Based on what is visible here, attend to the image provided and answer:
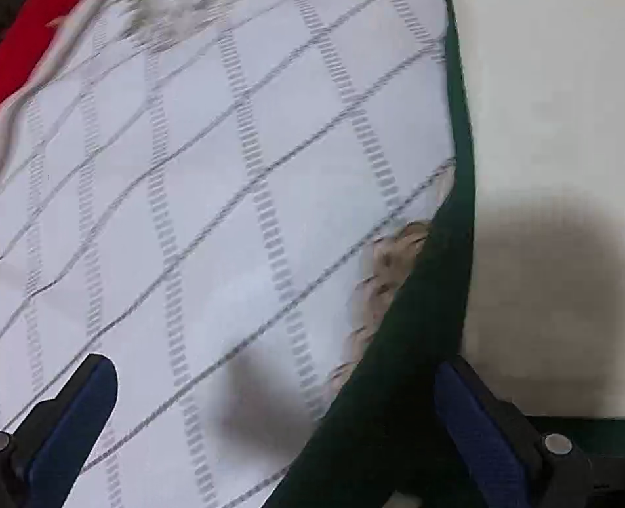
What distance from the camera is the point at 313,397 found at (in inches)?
6.21

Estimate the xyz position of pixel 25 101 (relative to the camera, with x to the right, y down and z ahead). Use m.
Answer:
(-0.247, -0.133, 0.267)

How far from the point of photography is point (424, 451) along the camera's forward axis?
125mm

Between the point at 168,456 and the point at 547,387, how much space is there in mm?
164

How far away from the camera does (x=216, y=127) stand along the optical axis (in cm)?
21.2

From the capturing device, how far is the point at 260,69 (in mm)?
216

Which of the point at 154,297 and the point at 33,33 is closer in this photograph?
the point at 154,297

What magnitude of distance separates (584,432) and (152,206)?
23.1 cm

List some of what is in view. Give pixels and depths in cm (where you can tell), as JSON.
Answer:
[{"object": "jacket", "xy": [597, 165]}, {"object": "checked sheet", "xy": [203, 165], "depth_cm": 20.6}]

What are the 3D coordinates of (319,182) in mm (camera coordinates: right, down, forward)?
(3, -33, 185)

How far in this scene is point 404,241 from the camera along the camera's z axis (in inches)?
6.56

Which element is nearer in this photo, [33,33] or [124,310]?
[124,310]

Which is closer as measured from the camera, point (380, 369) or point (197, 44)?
point (380, 369)

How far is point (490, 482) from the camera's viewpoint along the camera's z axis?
7.6 cm

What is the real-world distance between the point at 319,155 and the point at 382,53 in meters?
0.071

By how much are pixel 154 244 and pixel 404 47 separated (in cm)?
17.1

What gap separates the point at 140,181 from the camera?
0.706 feet

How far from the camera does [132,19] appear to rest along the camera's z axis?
269 mm
